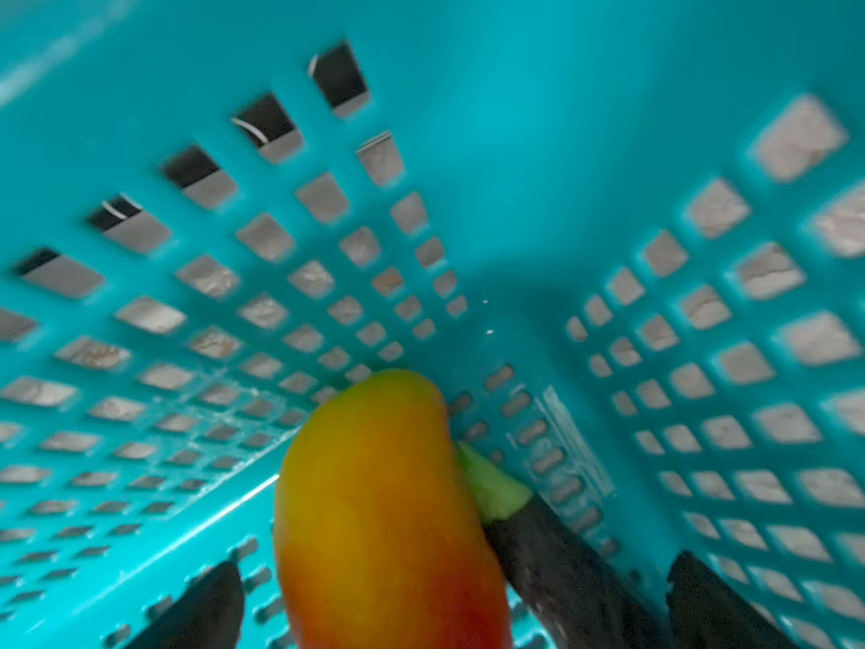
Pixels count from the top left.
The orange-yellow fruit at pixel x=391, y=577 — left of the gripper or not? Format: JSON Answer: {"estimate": true}
